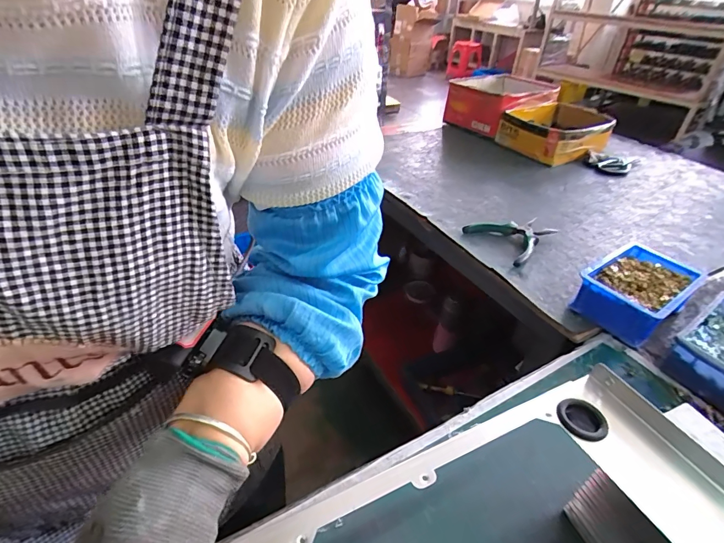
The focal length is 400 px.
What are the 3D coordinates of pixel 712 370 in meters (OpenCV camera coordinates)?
(0.351, 0.099, 0.401)

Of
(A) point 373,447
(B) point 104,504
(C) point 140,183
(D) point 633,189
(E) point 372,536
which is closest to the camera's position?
(C) point 140,183

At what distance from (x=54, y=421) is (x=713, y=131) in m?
2.96

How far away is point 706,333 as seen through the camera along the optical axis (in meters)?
0.47

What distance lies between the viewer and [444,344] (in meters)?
1.10

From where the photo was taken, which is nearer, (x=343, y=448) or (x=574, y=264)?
(x=574, y=264)

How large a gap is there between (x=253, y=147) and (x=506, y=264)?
0.46 metres

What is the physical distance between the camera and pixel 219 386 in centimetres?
26.4

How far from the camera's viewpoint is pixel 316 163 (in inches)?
9.47

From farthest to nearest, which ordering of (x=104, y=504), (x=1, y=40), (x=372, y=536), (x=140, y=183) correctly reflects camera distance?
(x=372, y=536)
(x=104, y=504)
(x=140, y=183)
(x=1, y=40)

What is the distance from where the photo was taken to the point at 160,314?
0.21 meters

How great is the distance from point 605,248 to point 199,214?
2.136 feet

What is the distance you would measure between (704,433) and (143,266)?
353 millimetres

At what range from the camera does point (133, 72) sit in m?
0.15

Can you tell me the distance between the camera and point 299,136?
0.23 m

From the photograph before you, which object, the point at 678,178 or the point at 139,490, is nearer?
the point at 139,490

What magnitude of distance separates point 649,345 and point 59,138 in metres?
0.58

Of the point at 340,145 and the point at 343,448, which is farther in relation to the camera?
the point at 343,448

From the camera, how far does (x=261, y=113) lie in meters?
0.20

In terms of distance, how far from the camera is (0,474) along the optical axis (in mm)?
266

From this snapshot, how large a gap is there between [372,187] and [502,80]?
1.03 meters

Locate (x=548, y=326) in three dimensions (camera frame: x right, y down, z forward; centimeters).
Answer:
(24.3, 7.1, 52.1)

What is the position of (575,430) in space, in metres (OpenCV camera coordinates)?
(0.132, 0.099, 0.248)
